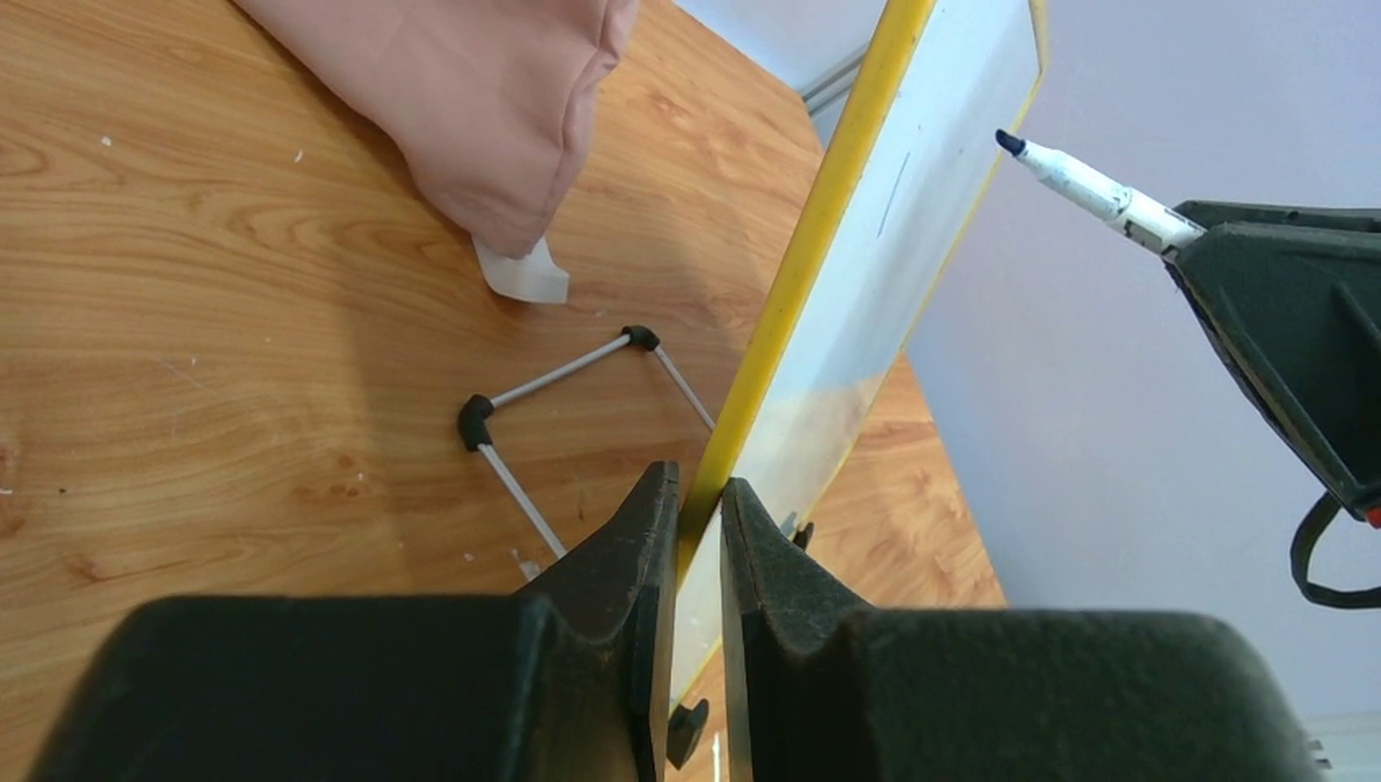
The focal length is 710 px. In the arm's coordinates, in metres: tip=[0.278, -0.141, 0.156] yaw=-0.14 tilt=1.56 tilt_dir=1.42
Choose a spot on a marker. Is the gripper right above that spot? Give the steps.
Marker: at (1114, 202)
Spot straight below the gripper: (699, 485)
Error right in the picture ≈ 0.040 m
Error up in the picture ≈ 0.058 m
Picture right, in the arm's axes = (cos(yaw), sin(yaw)) = (cos(-0.14), sin(-0.14)) = (0.990, -0.140)
Picture up, in the arm's axes = (-sin(yaw), cos(yaw)) = (0.140, 0.990)
Move = error right × picture right + error up × picture up = 0.040 × (0.990, -0.140) + 0.058 × (0.140, 0.990) = (0.048, 0.052) m
Goal = tip + move = (0.278, -0.141) + (0.048, 0.052) = (0.326, -0.089) m
Distance to move = √(0.048² + 0.052²) = 0.071 m
Lined up (within 0.02 m)? 0.071 ≥ 0.02, so no
